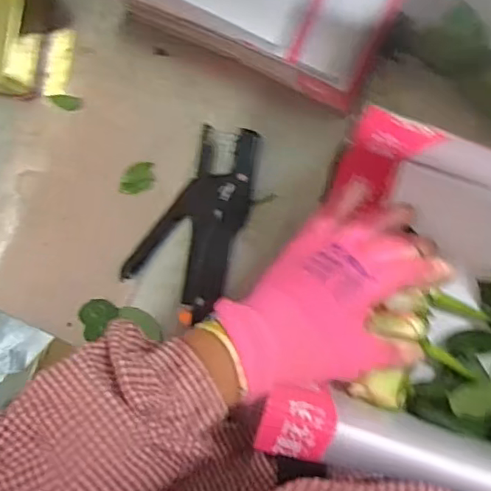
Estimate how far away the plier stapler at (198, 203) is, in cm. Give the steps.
Edges: (210, 126), (121, 279)
Real size: about 15.9 cm
Size in pixels = sqrt((210 - 121)^2 + (279 - 126)^2) = 177 px
Focal length: about 590 px
Depth = focal length * real size / size in pixels = 590 * 15.9 / 177 = 53.0 cm
